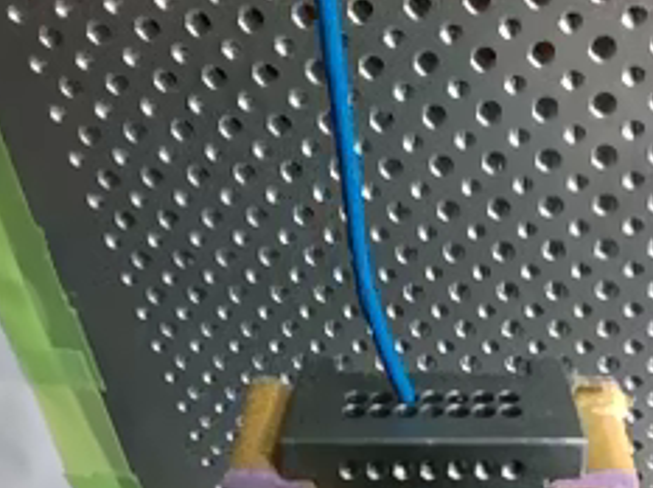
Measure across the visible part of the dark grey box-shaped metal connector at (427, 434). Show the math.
Actual size ≈ 4.1 cm
Edges: (281, 436), (581, 432)
Size in the image = sqrt((581 - 281)^2 + (436 - 432)^2) = 300 px
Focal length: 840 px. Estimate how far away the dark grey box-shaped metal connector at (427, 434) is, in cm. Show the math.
Distance = focal length * actual size / size in the image = 840 * 4.1 / 300 = 11.5 cm
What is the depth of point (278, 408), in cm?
12.6
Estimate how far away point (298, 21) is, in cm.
29.8
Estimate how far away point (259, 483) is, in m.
0.116
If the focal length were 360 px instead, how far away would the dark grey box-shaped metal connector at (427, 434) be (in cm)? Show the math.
Distance = focal length * actual size / size in the image = 360 * 4.1 / 300 = 4.9 cm
